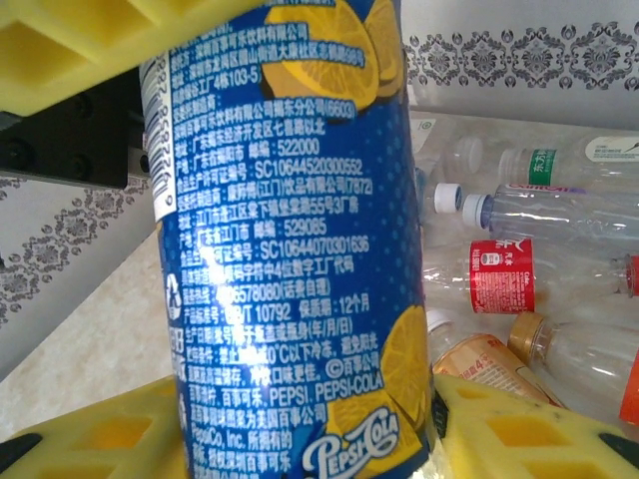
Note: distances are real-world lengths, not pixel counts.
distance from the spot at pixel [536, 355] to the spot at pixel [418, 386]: 0.256 metres.
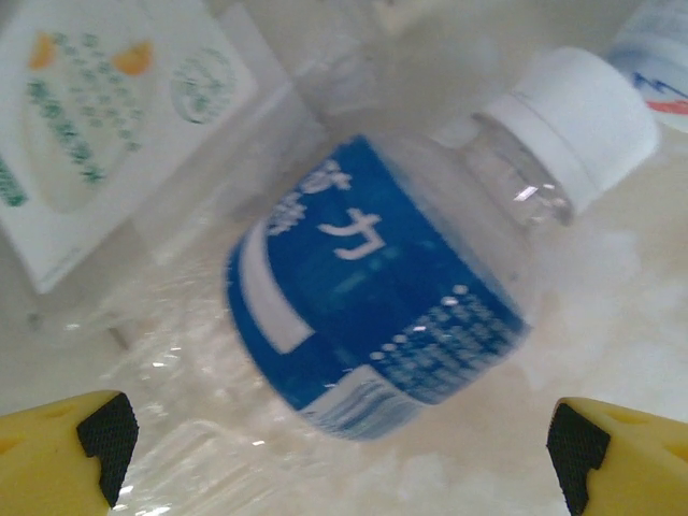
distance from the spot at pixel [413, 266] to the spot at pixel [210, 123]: 0.058 metres.
